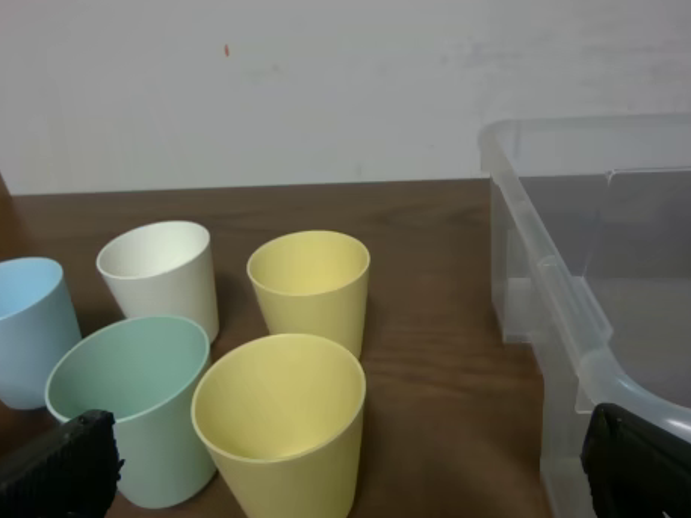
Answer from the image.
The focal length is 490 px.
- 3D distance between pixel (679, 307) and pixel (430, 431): 217 mm.
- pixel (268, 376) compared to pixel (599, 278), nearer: Pixel (268, 376).
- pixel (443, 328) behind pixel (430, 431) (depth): 78 mm.
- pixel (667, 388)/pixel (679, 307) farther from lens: Pixel (679, 307).
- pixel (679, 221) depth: 354 mm.
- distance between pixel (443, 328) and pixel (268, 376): 165 mm.
